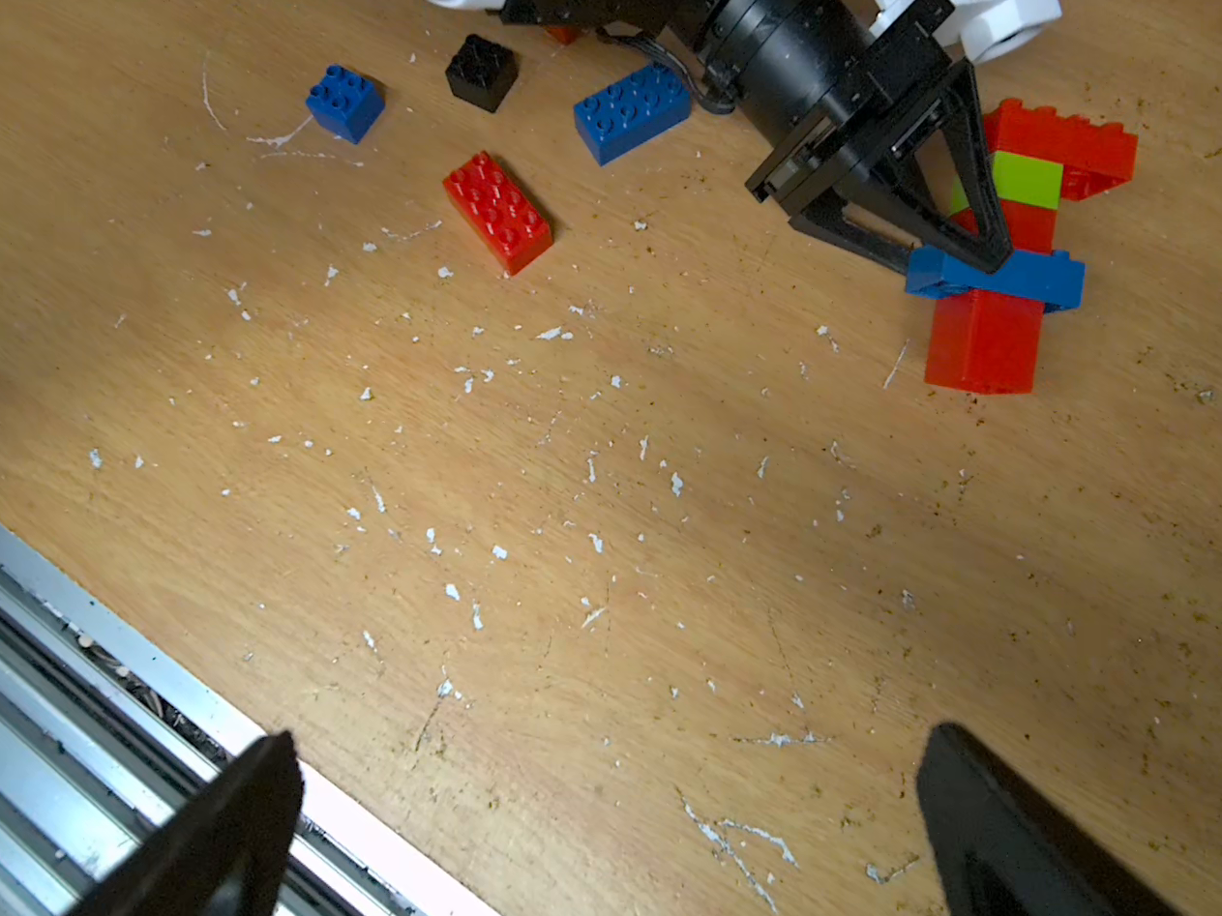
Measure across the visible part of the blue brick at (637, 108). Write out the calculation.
Real span ~ 6.5 cm
Opposite edges: (583, 138), (682, 84)
Span in pixels = sqrt((682 - 583)**2 + (138 - 84)**2) = 113 px
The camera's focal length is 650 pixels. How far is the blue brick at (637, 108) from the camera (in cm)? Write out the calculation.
Depth = focal length * real span / span in pixels = 650 * 6.5 / 113 = 37.4 cm
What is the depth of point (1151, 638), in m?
0.301
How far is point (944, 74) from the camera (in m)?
0.264
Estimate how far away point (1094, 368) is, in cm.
34.0
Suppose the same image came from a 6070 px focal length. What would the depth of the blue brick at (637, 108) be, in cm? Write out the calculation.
Depth = focal length * real span / span in pixels = 6070 * 6.5 / 113 = 349.2 cm
